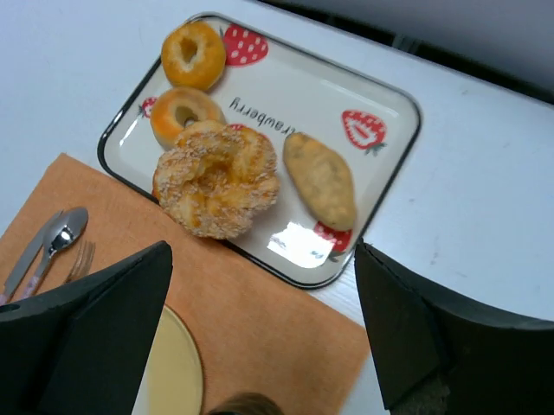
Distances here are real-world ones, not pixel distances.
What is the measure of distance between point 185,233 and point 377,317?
312 millimetres

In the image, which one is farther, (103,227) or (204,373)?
(103,227)

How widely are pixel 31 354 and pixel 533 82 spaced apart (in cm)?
51.8

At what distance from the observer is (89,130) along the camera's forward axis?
1.537ft

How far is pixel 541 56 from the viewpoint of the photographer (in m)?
0.367

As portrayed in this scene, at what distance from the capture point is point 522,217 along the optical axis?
372 millimetres

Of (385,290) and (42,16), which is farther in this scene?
(42,16)

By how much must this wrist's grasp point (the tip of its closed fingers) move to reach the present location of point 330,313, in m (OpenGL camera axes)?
(0.060, -0.086, -0.196)

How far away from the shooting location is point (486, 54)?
39.9 cm

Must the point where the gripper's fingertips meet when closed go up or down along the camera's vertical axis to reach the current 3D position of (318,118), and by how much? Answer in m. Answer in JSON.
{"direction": "up", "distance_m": 0.135}

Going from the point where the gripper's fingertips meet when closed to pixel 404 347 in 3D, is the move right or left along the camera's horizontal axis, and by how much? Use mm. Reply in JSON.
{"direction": "right", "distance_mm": 42}

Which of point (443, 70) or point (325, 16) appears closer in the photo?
point (443, 70)

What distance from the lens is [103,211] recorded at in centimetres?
42.6

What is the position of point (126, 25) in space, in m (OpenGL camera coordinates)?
(-0.229, 0.285, -0.509)

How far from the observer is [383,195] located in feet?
1.247

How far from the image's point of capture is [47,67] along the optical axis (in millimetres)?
508

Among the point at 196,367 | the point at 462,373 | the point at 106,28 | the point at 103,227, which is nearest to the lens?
the point at 462,373

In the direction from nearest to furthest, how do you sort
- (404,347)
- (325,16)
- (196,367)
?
(404,347)
(196,367)
(325,16)

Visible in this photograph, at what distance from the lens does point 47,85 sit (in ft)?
1.639

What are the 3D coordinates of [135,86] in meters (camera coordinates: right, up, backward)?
(-0.201, 0.178, -0.477)

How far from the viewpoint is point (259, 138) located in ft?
1.092

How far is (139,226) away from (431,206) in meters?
0.346

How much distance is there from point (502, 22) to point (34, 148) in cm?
60.6

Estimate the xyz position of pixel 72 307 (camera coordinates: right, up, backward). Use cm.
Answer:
(-4.9, -2.3, -8.0)

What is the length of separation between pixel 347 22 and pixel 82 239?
454 mm

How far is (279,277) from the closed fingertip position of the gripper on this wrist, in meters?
0.229

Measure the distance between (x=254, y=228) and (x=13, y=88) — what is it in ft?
1.433
